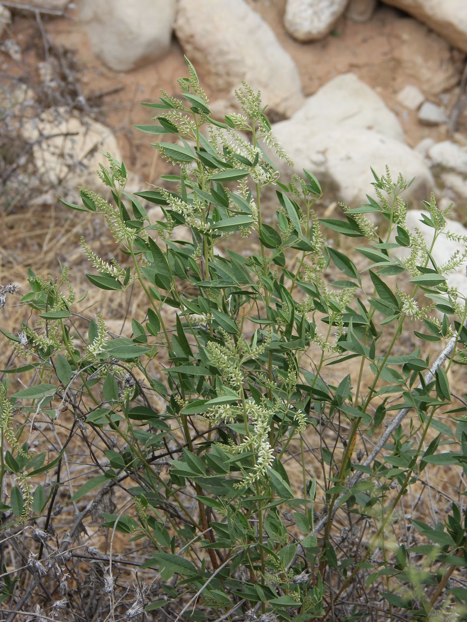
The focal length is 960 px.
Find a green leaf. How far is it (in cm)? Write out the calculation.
Position in the image: (160, 264)
Edge pixels: (150, 237), (169, 289)
Span in the image = sqrt((169 - 150)**2 + (289 - 237)**2) = 55 px
Physical span ~ 5.2 cm
Depth = focal length * physical span / span in the image = 960 * 5.2 / 55 = 90.8 cm
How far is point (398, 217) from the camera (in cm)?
90.6
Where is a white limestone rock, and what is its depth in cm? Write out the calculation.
Position in the image: (349, 141)
Edge pixels: (275, 123), (431, 177)
Span in the image = sqrt((431 - 275)**2 + (177 - 123)**2) = 165 px
Physical span ~ 34.9 cm
Depth = focal length * physical span / span in the image = 960 * 34.9 / 165 = 203.1 cm
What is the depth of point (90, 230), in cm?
176.7
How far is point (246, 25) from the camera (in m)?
2.257
